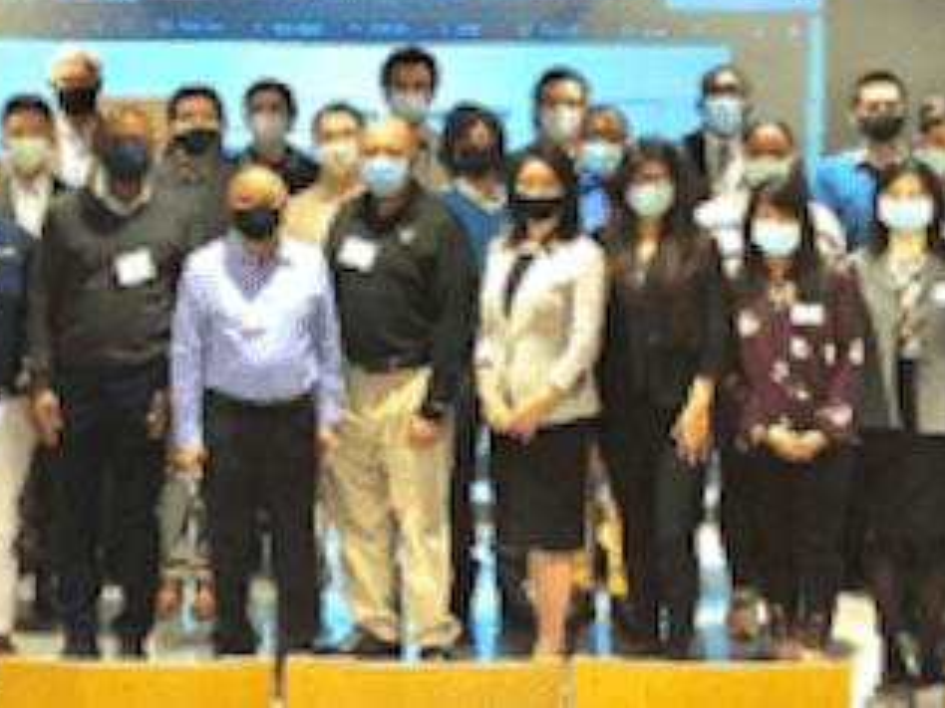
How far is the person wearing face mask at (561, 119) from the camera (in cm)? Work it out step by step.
Opposite edges: (567, 68), (548, 144)
Real size: about 29.0 cm
Size in the image = sqrt((567 - 548)^2 + (144 - 68)^2) = 78 px
Focal length: about 2180 px
Distance = focal length * real size / size in the image = 2180 * 29.0 / 78 = 810.5 cm
